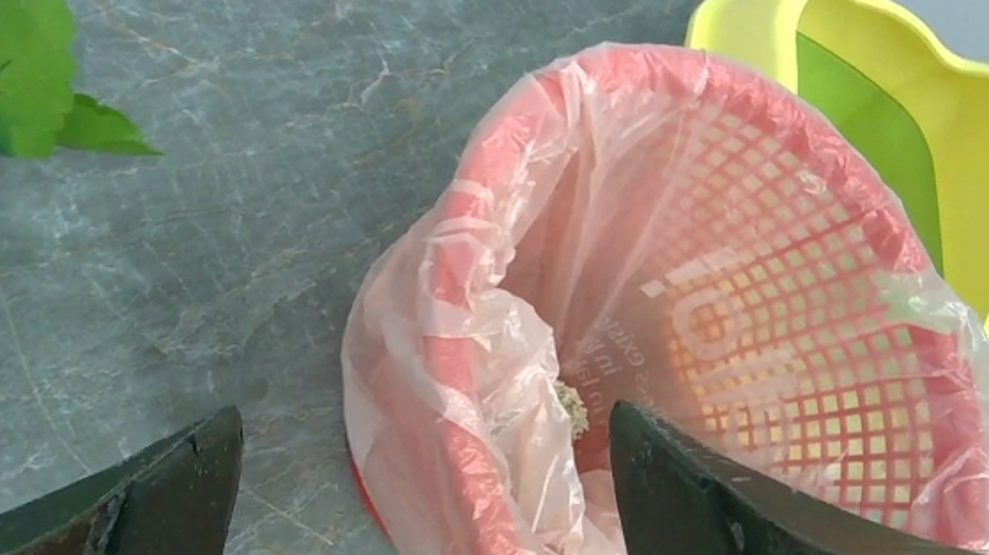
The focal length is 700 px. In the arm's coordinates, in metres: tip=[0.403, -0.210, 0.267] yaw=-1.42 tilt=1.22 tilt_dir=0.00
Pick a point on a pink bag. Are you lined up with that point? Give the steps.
Pink bag: pixel (706, 317)
Going straight down, the gripper lands at: (344, 464)
Gap right in the image ≈ 0.218 m
Gap up in the image ≈ 0.098 m
Image right, in the arm's axes = (cos(yaw), sin(yaw)) = (cos(-1.42), sin(-1.42)) = (0.150, -0.989)
Image up, in the arm's axes = (-sin(yaw), cos(yaw)) = (0.989, 0.150)
Move = gap right · image right + gap up · image up = 0.218 · (0.150, -0.989) + 0.098 · (0.989, 0.150) = (0.130, -0.201) m
Goal = tip + move = (0.403, -0.210) + (0.130, -0.201) = (0.533, -0.411) m
Distance to move = √(0.130² + (-0.201)²) = 0.239 m
Lined up (within 0.02 m)? 0.239 ≥ 0.02, so no
